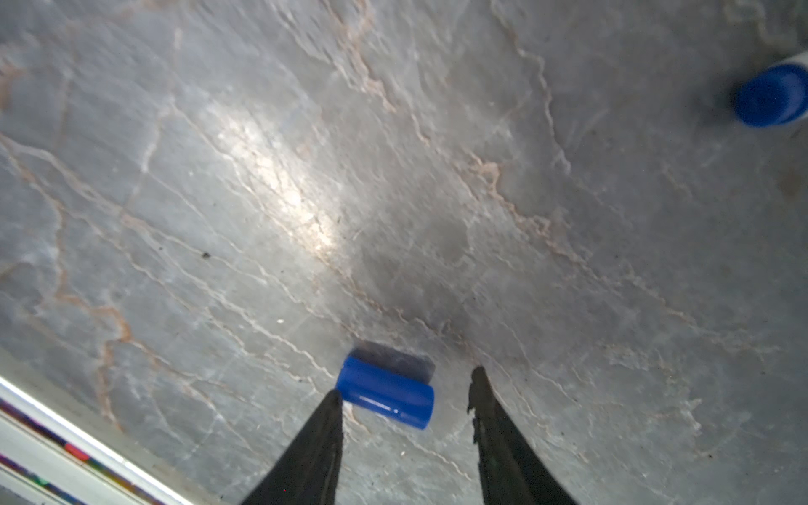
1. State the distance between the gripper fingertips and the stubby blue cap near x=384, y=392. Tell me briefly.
The stubby blue cap near x=384, y=392 lies roughly 0.8 centimeters from the fingertips.
